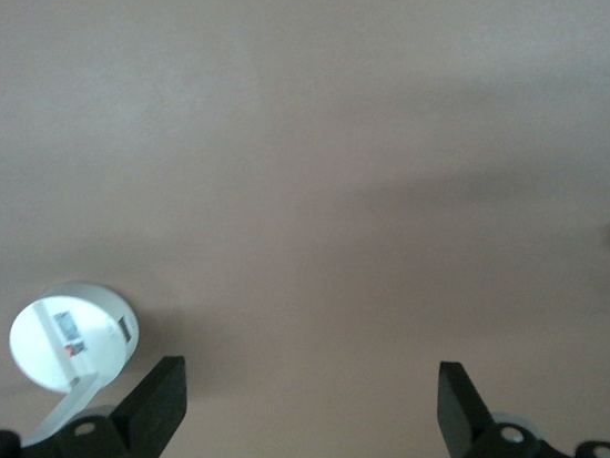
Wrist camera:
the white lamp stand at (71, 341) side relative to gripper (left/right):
Left
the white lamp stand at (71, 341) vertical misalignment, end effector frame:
Down 8.9 centimetres
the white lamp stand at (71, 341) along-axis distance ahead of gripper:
28.4 centimetres
